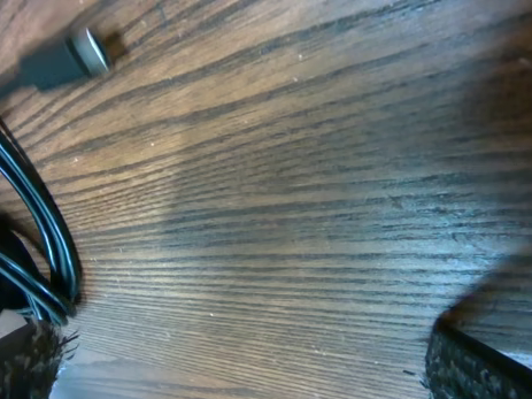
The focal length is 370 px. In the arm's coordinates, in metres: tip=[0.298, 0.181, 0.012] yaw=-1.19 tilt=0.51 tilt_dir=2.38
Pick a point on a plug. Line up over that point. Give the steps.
Plug: pixel (69, 58)
Where the gripper would land: (286, 278)
Gap right in the picture ≈ -0.067 m
Gap up in the picture ≈ 0.057 m
Picture right, in the arm's axes = (cos(yaw), sin(yaw)) = (cos(-1.19), sin(-1.19)) = (0.372, -0.928)
Picture up, in the arm's axes = (-sin(yaw), cos(yaw)) = (0.928, 0.372)
Move = gap right × picture right + gap up × picture up = -0.067 × (0.372, -0.928) + 0.057 × (0.928, 0.372) = (0.028, 0.083) m
New position = tip + move = (0.298, 0.181) + (0.028, 0.083) = (0.326, 0.264) m
Distance to move = √(0.028² + 0.083²) = 0.088 m
Lined up to begin with (within 0.02 m)? 0.088 ≥ 0.02, so no
